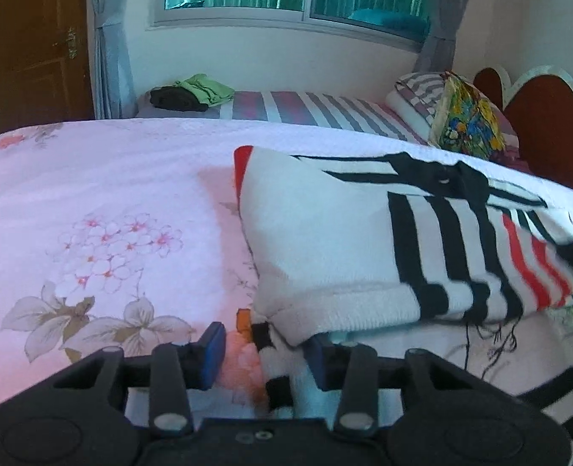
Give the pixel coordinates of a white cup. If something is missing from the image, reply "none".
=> none
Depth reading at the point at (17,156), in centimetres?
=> 27.4
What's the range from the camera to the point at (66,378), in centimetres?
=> 6.7
